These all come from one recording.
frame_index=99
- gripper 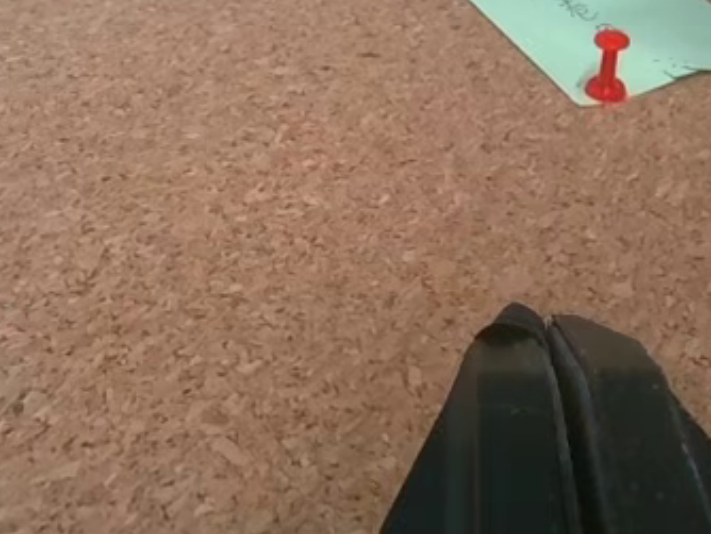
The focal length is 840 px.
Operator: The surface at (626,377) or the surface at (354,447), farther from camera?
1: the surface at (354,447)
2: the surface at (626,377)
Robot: 1
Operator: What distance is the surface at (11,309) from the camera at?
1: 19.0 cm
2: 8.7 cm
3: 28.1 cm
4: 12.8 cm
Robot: 4
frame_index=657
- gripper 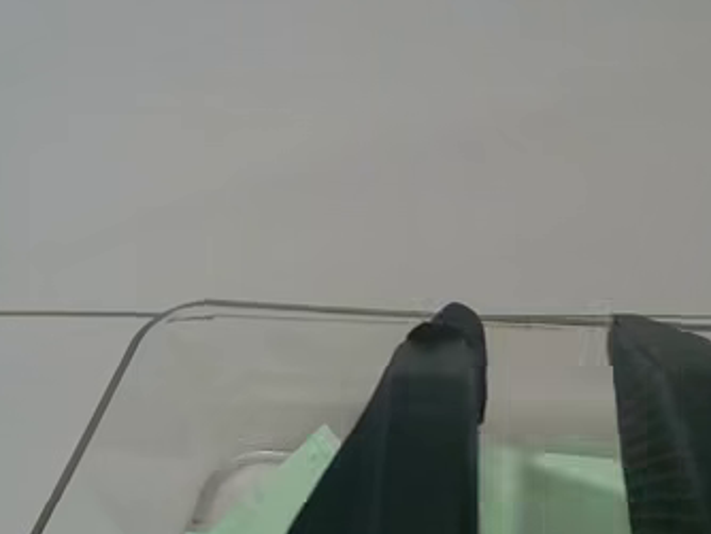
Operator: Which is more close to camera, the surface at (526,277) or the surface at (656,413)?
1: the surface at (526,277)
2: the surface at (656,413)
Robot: 2
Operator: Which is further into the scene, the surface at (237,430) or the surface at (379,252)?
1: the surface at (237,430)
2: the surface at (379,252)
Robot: 2
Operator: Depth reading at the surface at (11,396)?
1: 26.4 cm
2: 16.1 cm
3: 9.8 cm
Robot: 1
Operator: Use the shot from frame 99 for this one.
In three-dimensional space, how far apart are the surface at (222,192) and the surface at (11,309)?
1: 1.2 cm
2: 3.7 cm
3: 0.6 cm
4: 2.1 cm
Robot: 2
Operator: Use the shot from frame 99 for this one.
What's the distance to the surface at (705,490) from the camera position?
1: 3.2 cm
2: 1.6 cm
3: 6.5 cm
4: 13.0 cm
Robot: 3
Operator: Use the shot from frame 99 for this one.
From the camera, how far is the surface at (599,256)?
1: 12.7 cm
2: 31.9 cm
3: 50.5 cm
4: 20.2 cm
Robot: 1
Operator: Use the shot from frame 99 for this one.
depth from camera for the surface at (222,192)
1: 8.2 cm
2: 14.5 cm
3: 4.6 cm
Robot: 2
